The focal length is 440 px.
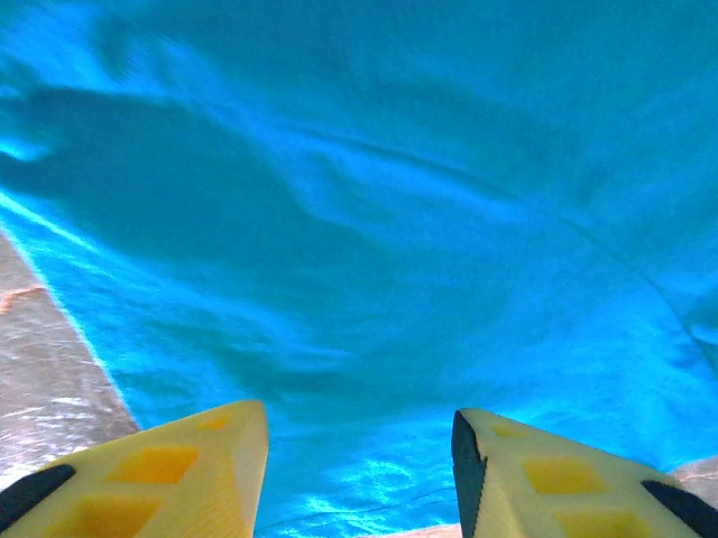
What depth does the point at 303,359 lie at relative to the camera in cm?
11.6

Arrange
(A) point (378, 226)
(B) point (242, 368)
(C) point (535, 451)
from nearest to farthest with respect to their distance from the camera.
(C) point (535, 451) → (A) point (378, 226) → (B) point (242, 368)

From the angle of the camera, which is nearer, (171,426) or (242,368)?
(171,426)

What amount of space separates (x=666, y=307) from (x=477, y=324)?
0.051 meters

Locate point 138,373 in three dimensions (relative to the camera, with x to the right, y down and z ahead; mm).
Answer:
(-58, 28, 118)

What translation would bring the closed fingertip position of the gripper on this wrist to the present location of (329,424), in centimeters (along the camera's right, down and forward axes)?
(-0.9, 1.2, 4.0)

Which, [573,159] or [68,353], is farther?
[68,353]

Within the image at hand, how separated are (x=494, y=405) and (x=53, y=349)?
123 mm

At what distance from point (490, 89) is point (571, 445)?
2.49 inches

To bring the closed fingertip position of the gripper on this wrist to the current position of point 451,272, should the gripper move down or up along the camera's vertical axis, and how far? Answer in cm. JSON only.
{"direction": "up", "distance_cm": 3.4}

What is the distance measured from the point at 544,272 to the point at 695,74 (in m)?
0.048

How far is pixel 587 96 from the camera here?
0.081 metres

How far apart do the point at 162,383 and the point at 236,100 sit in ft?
0.266

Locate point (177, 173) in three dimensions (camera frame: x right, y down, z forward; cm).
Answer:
(-3.4, -1.9, 8.5)

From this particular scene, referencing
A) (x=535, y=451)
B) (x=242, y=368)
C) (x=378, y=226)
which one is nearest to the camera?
(x=535, y=451)

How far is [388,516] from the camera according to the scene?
17.2cm

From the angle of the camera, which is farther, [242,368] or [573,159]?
[242,368]

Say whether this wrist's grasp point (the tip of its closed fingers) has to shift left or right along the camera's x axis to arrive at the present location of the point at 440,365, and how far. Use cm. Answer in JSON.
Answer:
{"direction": "right", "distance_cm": 2.3}

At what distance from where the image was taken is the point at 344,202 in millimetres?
90

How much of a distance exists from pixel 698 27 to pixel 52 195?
0.402 feet

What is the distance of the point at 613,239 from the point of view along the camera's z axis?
0.101 meters

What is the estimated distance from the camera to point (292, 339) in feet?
0.367

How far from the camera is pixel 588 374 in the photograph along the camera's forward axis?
5.10 inches

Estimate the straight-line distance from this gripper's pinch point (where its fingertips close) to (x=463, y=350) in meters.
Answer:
0.041

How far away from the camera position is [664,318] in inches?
4.64

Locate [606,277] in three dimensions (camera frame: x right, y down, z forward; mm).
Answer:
(62, 2, 107)

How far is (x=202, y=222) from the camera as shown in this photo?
0.299 feet
